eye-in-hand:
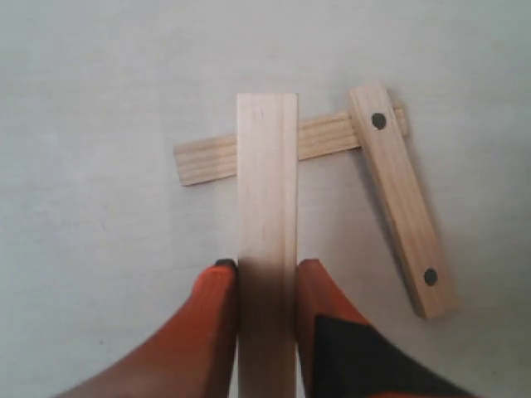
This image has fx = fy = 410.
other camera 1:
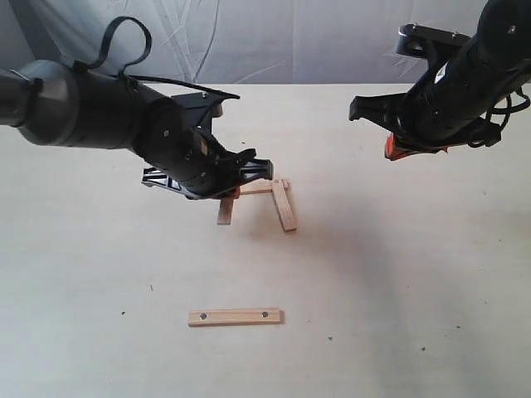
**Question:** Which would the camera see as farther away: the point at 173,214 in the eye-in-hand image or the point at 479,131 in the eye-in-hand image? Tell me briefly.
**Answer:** My answer is the point at 479,131 in the eye-in-hand image.

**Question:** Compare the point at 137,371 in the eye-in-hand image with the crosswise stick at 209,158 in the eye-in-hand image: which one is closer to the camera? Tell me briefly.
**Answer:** Going with the point at 137,371 in the eye-in-hand image.

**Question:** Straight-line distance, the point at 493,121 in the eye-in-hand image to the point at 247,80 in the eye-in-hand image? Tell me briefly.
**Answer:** ~5.0 inches

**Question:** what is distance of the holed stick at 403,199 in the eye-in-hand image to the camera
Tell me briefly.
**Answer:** Close to 7.1 inches.

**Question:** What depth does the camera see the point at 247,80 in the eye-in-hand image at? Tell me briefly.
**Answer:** The camera is 7.3 inches from the point at 247,80 in the eye-in-hand image.

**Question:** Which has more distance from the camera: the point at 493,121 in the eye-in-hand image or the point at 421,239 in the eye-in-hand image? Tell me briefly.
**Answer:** I'd go with the point at 493,121 in the eye-in-hand image.

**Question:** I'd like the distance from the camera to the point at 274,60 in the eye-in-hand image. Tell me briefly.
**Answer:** It's about 7.5 inches away.

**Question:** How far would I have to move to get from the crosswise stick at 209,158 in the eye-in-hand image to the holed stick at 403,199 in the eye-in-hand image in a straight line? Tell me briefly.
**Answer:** About 3.4 inches apart.

